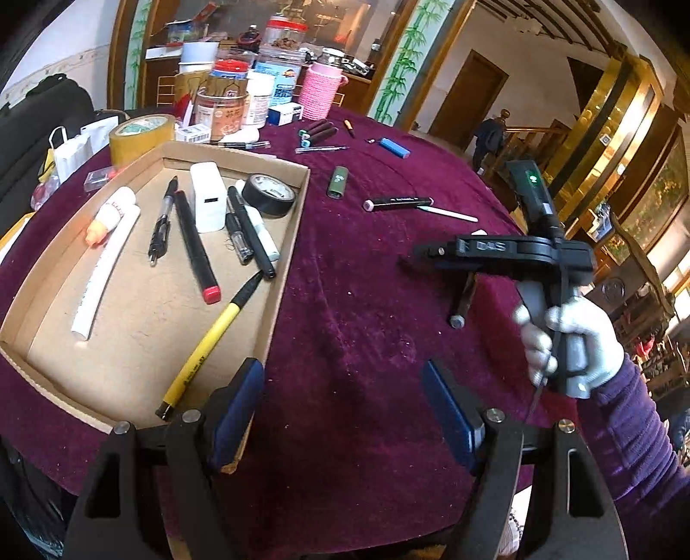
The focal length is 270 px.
Tell me the distance from the viewpoint to the yellow pen located at <208, 340>. (Unit: cm)
~15.2 cm
Tell me the distance from the viewpoint to the blue lighter located at <394, 147>. (Unit: cm)
~53.1 cm
Tell me the distance from the viewpoint to the surface at <525, 299>. (Unit: cm)
~19.5 cm
Tell me the distance from the viewpoint to the dark pen located at <464, 301>. (Unit: cm)
~26.7 cm
Tell me the distance from the viewpoint to the tape roll located at <140, 136>. (Unit: cm)
~22.4 cm
Tell me the distance from the viewpoint to the surface at <313, 437>. (Unit: cm)
~15.2 cm
What's the range from the camera to the pink knitted cup located at <321, 89> (cm)?
~45.7 cm
